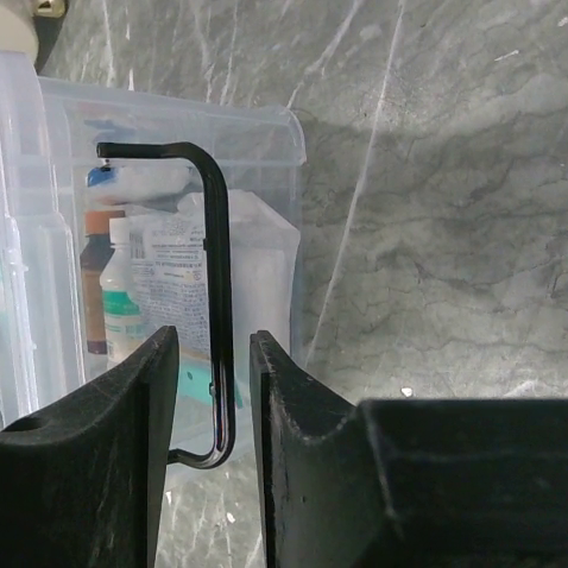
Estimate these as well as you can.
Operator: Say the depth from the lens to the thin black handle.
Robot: 14.1 cm
